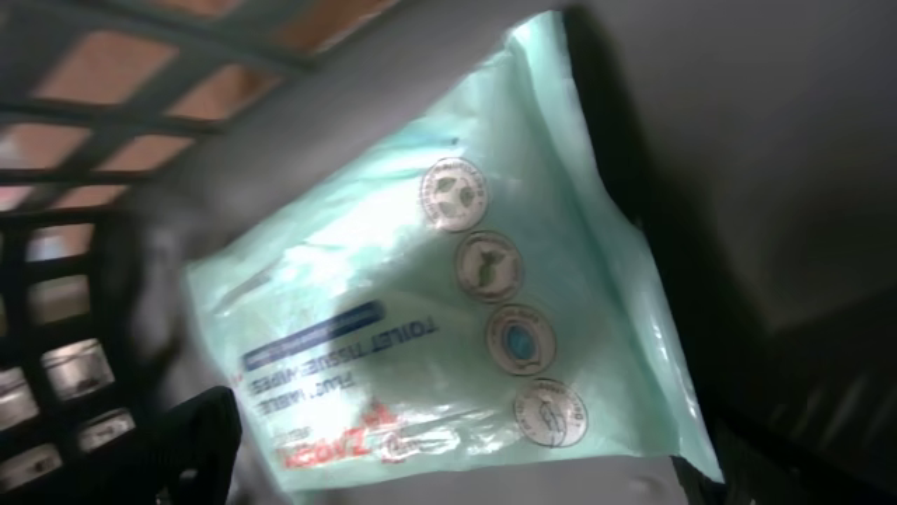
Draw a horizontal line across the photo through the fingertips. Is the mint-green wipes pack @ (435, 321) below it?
no
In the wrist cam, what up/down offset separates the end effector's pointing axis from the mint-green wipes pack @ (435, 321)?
up: 1.4 centimetres
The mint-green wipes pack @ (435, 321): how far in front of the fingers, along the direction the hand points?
approx. 1.4 centimetres
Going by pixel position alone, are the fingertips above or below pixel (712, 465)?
above
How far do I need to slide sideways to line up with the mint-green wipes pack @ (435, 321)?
left: 0.3 centimetres
